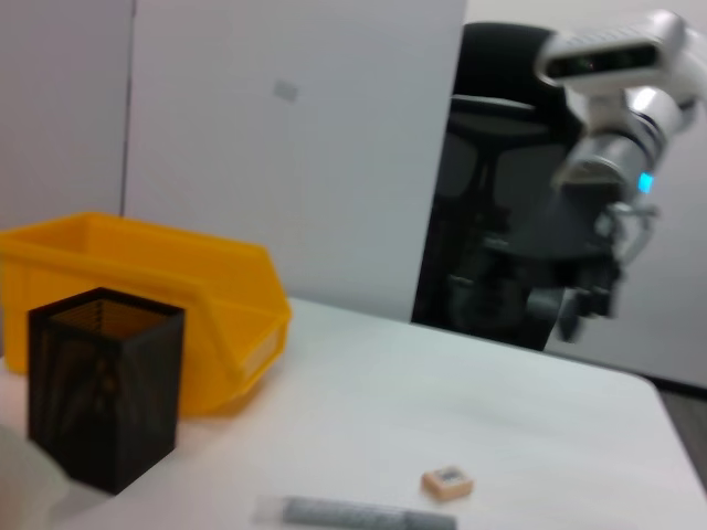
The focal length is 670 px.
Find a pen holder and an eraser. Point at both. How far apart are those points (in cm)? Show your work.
Pen holder: pixel (104, 347), depth: about 40.3 cm
Eraser: pixel (447, 483), depth: about 47.8 cm
Gap in the image plane: about 24.0 cm
Depth gap = 47.8 - 40.3 = 7.5 cm
Distance = sqrt(gap in the image plane^2 + depth gap^2) = sqrt(24.0^2 + 7.5^2) = 25.1 cm
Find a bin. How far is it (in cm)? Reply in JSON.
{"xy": [224, 282], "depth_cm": 62.9}
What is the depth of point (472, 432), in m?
0.582
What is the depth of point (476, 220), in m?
1.734
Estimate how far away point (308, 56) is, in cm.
81.3
